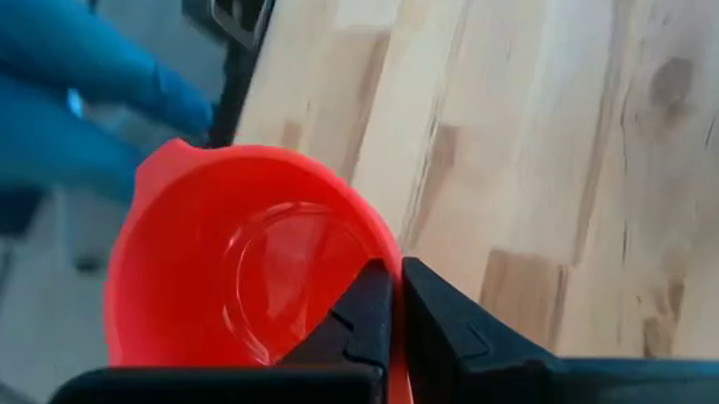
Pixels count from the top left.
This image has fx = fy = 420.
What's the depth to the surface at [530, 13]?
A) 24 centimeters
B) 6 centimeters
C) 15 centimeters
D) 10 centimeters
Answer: A)
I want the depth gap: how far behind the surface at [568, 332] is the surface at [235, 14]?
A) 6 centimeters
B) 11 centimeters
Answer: A)
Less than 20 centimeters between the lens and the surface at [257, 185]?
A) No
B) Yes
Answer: B)
